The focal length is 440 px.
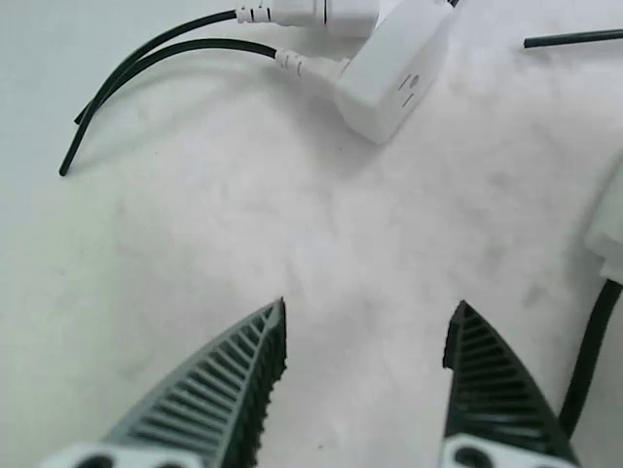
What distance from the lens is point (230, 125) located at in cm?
18.4

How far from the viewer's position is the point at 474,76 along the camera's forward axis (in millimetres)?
160

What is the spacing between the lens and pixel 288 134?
6.91 inches

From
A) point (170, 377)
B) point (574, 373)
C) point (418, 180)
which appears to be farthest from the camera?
point (418, 180)

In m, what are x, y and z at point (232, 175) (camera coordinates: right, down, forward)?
(-0.028, -0.021, 0.179)

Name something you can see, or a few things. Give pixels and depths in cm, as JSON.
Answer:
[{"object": "white socket", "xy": [394, 73], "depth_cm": 14.3}]

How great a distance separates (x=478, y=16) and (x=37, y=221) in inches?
7.95

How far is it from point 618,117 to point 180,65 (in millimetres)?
169

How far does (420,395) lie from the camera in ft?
0.478

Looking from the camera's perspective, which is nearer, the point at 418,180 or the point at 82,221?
the point at 418,180

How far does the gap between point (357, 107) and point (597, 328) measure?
101mm

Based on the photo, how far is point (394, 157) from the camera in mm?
162

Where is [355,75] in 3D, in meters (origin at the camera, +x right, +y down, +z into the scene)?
(0.018, -0.050, 0.146)

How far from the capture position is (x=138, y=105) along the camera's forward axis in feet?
0.650

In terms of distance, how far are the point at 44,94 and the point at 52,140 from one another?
0.086 ft

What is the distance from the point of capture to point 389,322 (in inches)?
5.98

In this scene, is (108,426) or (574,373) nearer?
(574,373)

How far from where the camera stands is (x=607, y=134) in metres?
0.145
